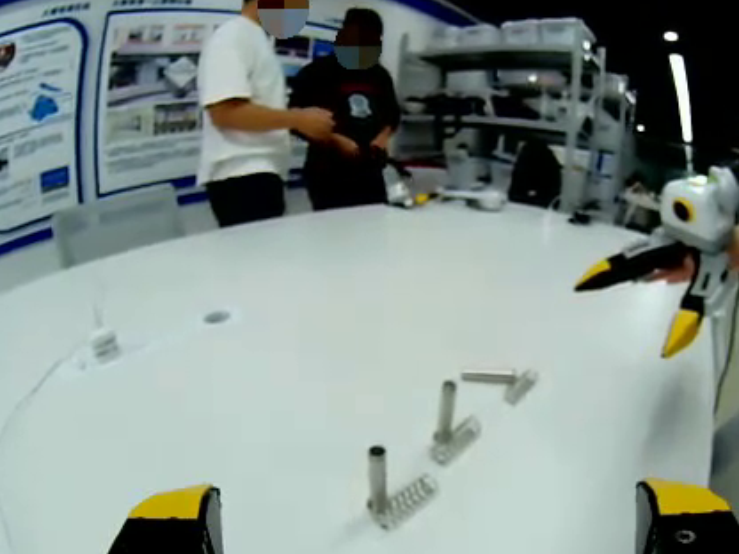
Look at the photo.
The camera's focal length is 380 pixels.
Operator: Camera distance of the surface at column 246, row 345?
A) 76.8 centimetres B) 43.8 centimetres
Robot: B
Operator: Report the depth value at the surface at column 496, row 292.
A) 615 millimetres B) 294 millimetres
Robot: A
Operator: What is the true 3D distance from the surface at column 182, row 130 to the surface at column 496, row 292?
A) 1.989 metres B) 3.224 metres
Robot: A
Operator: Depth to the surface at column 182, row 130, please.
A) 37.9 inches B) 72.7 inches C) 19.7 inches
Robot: B
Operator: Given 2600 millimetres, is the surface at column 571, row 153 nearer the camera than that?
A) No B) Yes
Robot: B
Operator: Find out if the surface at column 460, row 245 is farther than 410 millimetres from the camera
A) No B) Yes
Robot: B
